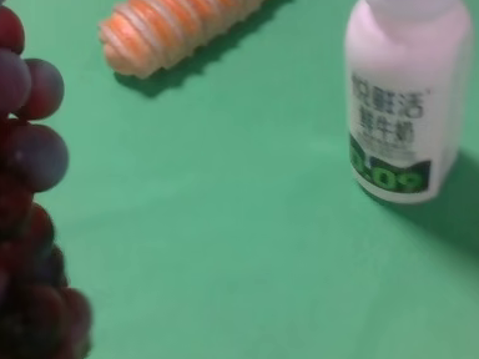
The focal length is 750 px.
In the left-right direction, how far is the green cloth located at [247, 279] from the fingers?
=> 2.7 cm to the right.
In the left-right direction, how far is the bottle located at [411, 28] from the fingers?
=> 8.8 cm to the right.
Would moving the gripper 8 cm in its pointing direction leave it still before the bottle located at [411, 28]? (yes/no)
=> Yes.
